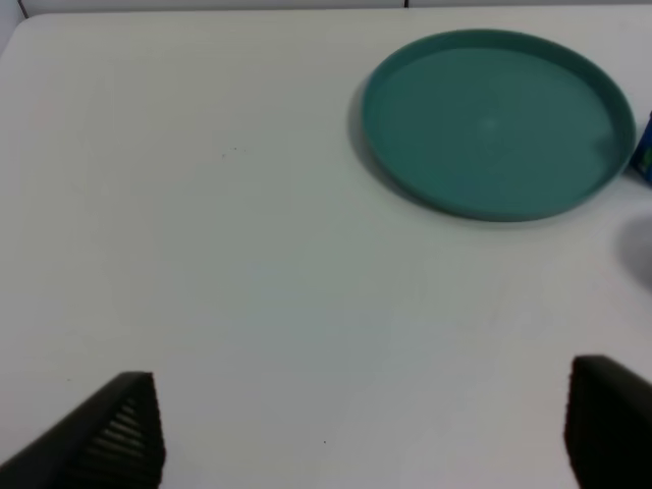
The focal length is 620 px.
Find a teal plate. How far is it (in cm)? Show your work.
Pixel: (499, 122)
Opposite edges: (361, 125), (635, 125)
Size in pixels = 635 − 361 = 274 px
True size ≈ 20.3 cm
Depth = focal length × true size ÷ size in pixels = 620 × 20.3 ÷ 274 = 45.9 cm
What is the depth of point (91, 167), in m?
0.461
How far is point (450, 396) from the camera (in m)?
0.338
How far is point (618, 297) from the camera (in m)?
0.378
